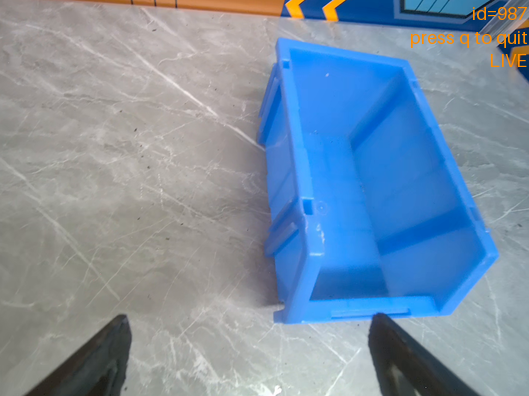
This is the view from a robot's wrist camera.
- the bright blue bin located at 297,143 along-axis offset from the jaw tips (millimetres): 123
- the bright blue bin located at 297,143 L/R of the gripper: right
